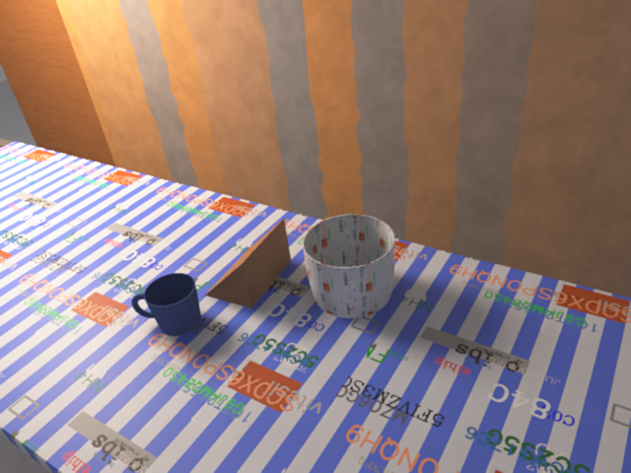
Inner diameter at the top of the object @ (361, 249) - 14 cm
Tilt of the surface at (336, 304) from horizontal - 84 deg
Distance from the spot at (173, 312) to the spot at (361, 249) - 32 cm
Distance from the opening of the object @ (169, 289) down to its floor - 6 cm
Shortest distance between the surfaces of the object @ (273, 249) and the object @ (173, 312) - 3 cm
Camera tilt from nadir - 55 deg
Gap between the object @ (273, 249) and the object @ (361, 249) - 7 cm
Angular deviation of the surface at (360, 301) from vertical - 5 deg
